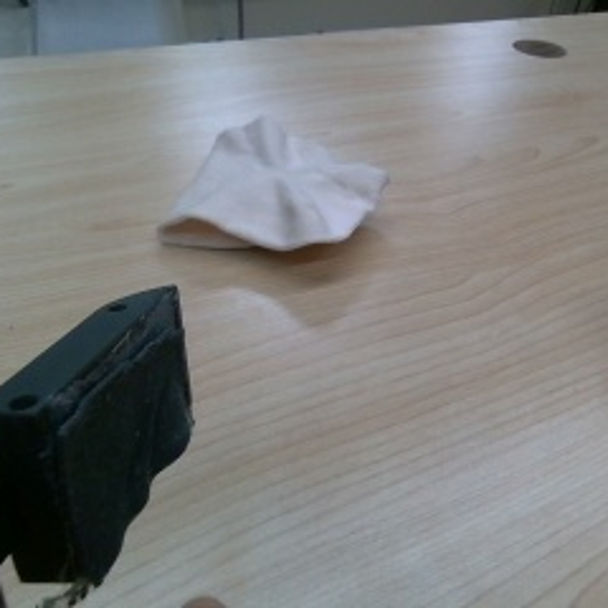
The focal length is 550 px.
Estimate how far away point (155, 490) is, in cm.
16.3
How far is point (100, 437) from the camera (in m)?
0.068
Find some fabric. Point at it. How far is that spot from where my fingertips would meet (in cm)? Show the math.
Where the fingertips would meet: at (424, 340), depth ≈ 11.4 cm
Fabric: at (272, 196), depth ≈ 24.8 cm
Ahead = object depth - fingertip depth = 24.8 - 11.4 = 13.4 cm
Right of the fingertips ≈ -5.7 cm
Down from the fingertips ≈ -5.6 cm
Total distance = sqrt(ahead^2 + right^2 + down^2) = sqrt(13.4^2 + (-5.7)^2 + (-5.6)^2) = 15.6 cm
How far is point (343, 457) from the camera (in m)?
0.175
